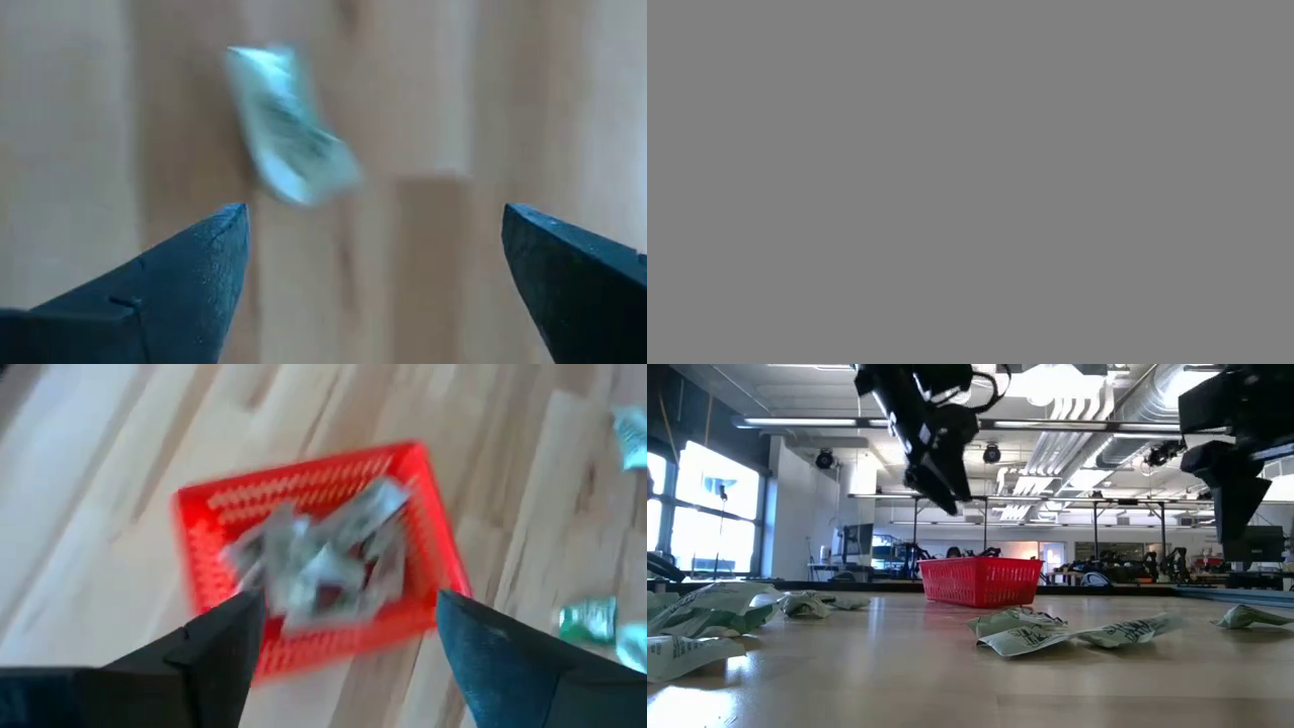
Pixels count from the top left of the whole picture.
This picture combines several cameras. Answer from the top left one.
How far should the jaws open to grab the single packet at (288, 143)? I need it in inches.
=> 1.2 in
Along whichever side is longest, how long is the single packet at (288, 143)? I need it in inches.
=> 2.6 in
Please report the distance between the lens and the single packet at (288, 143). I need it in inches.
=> 6.2 in
